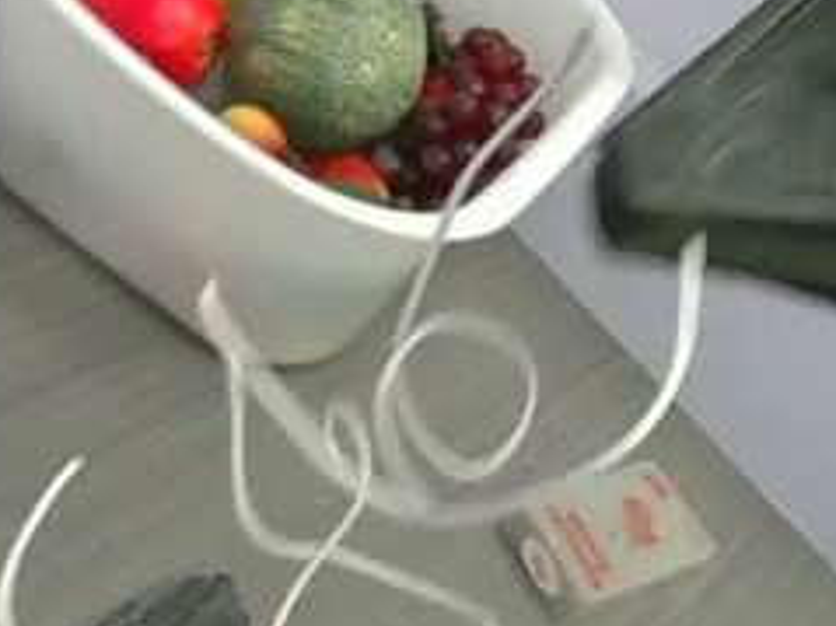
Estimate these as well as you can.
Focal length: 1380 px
Prompt: Suppose another picture is butted against this photo's left edge. Is the small tag seen at (610, 533) nearer that shared border than the opposite edge?
Response: no

Prompt: To move the basket seen at (89, 138) toward the middle of the image, do I slide it right or left?
Response: right

Prompt: If this photo were rotated 90 degrees clockwise, would the basket seen at (89, 138) end up nearer the top or bottom?
Response: top

Prompt: Would a gripper nudging the small tag seen at (610, 533) straight to the image's vertical midline push it left or right?
Response: left

